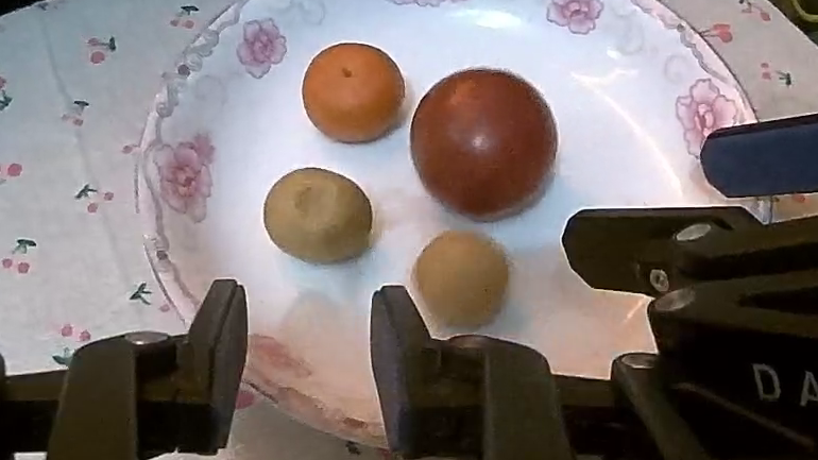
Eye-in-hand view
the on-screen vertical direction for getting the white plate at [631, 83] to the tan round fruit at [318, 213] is down
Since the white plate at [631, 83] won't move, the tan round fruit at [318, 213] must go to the right in the image to meet it.
